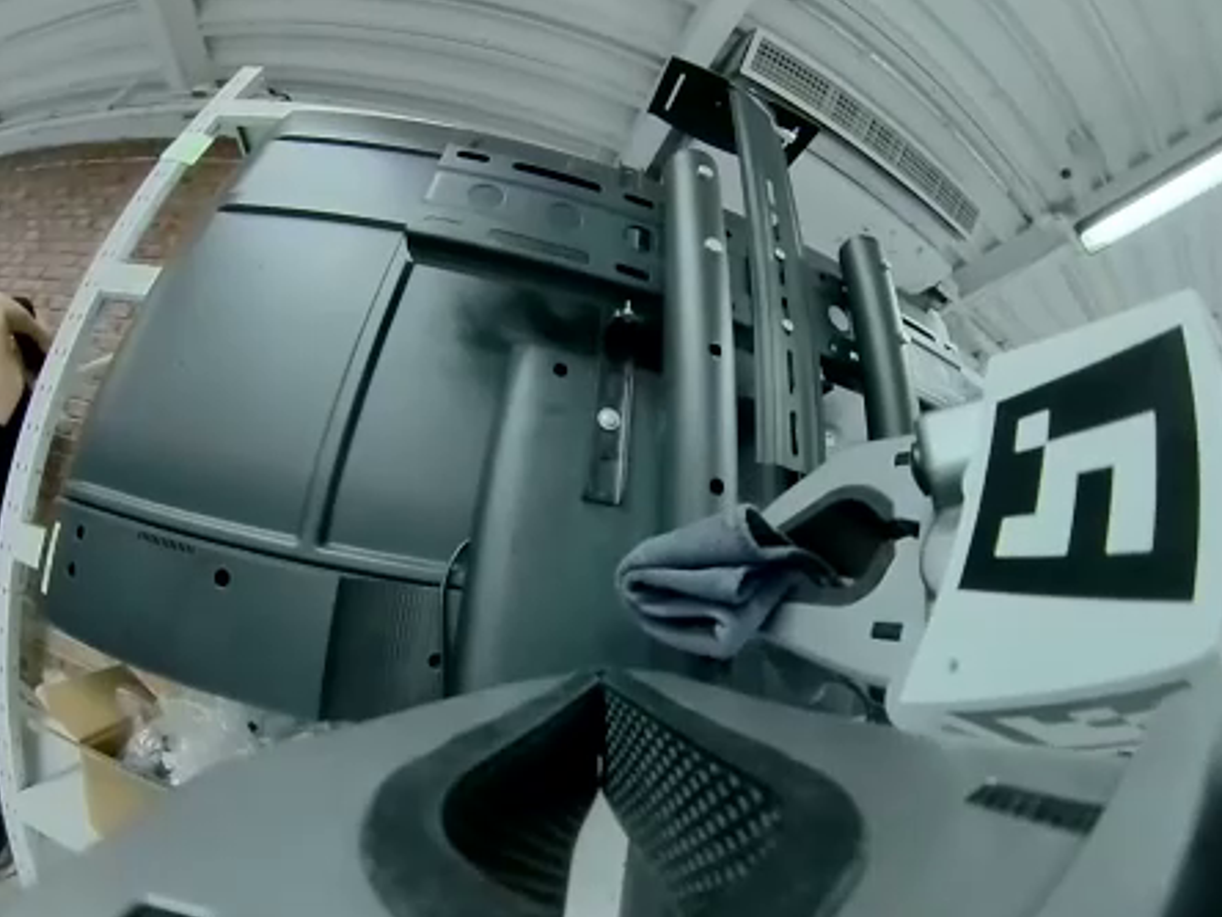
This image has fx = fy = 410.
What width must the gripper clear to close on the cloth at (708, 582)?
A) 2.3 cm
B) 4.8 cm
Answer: B
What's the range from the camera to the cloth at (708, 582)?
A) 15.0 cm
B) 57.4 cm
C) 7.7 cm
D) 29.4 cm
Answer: A
